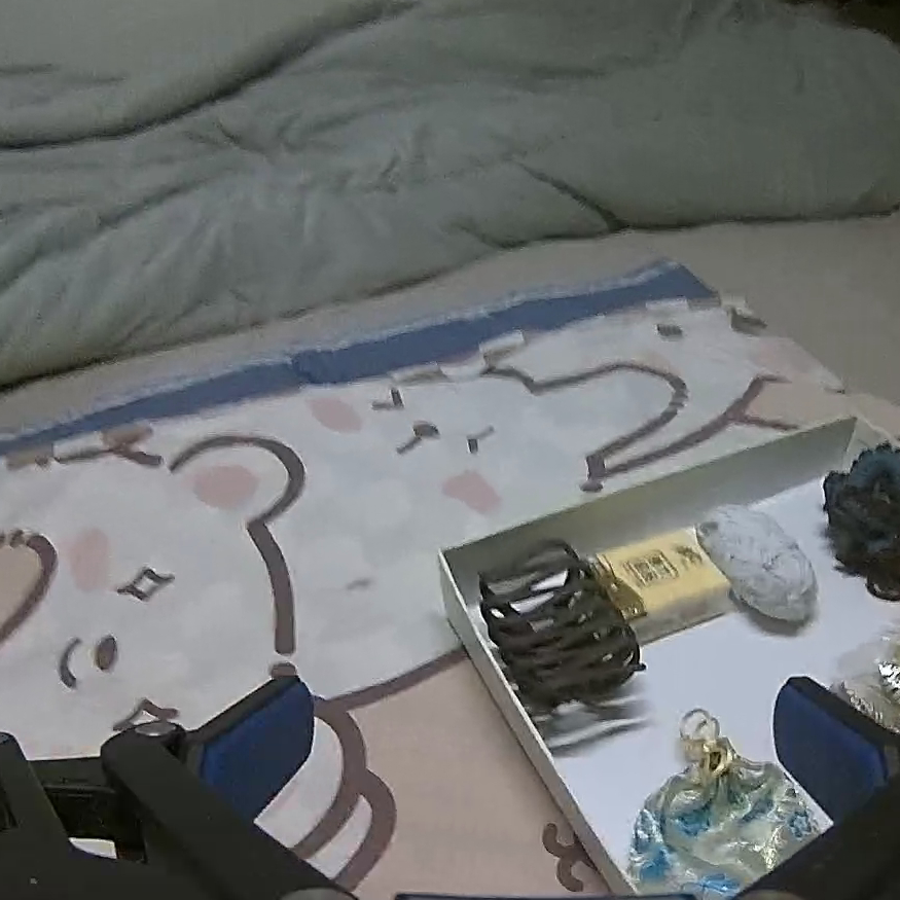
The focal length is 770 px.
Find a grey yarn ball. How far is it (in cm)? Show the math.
Position in the image: (759, 579)
Edge pixels: (723, 507), (802, 625)
Apparent span = sqrt((802 - 723)**2 + (625 - 507)**2) = 142 px
Real span ~ 8.3 cm
Distance from the camera = focal length * real span / apparent span = 770 * 8.3 / 142 = 45.0 cm
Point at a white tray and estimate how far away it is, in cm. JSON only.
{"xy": [628, 512], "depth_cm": 45.4}
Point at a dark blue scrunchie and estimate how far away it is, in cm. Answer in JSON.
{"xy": [890, 504], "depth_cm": 43.2}
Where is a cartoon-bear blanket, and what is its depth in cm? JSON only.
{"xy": [154, 537], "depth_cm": 45.3}
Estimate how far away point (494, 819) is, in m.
0.336
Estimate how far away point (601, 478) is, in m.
0.523
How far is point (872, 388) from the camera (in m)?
0.655
